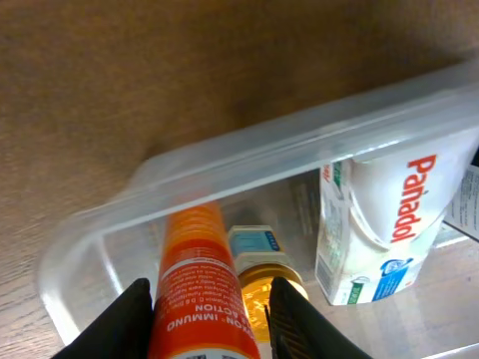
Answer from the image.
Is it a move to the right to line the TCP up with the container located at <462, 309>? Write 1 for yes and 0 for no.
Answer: 1
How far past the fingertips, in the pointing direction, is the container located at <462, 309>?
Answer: 3.8in
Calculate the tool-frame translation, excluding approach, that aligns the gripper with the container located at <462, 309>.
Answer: right 7.1in / down 4.5in
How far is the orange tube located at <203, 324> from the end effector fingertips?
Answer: 1.0in
